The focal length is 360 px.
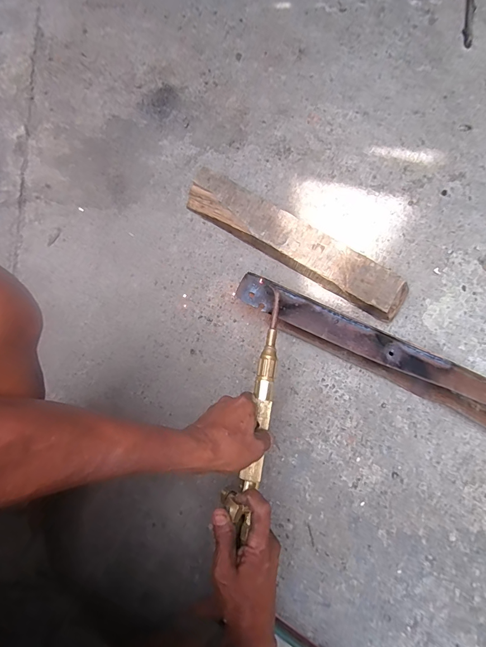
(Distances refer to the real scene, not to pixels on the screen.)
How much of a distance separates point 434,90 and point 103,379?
32.73 inches

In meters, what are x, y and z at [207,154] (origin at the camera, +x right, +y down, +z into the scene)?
(-0.066, -0.315, 0.665)

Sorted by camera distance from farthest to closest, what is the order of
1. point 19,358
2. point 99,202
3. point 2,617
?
point 99,202 → point 2,617 → point 19,358

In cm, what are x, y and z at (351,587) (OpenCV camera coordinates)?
(15.3, 37.3, 50.4)

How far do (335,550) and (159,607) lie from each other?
0.842ft

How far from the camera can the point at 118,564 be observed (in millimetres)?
505

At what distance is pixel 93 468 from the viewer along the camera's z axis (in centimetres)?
27.3

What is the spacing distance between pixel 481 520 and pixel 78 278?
0.733 meters

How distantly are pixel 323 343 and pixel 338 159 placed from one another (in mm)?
355

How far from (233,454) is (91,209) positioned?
0.500m

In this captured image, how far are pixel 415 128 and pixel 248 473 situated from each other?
2.283ft

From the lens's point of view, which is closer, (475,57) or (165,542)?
(165,542)

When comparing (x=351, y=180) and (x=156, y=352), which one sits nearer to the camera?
(x=156, y=352)

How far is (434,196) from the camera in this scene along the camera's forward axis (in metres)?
0.653

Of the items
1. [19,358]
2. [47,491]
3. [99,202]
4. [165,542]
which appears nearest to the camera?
[47,491]

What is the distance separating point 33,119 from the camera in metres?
0.673

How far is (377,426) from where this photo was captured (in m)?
0.556

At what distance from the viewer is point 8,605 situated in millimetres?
323

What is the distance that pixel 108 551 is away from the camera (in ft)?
1.672

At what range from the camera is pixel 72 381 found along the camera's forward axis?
1.838ft

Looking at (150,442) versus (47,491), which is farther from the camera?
(150,442)

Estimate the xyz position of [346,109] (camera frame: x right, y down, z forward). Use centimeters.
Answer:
(20.1, -41.5, 69.1)

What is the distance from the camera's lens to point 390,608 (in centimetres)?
49.9
